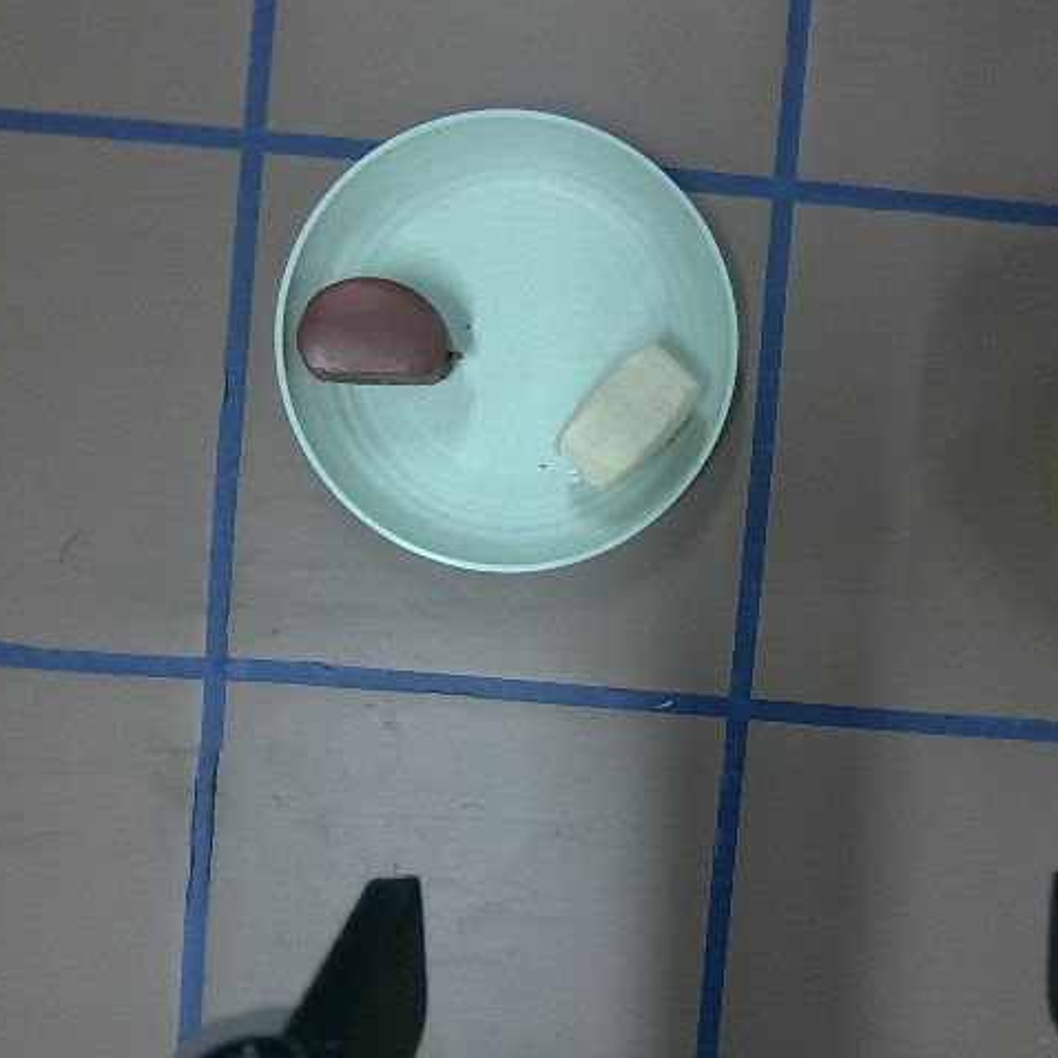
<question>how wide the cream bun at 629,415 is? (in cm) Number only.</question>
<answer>3.8</answer>
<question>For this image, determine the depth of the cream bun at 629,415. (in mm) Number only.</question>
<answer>424</answer>
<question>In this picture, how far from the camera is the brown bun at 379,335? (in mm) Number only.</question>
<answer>427</answer>
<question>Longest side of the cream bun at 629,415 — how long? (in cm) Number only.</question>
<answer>6.2</answer>
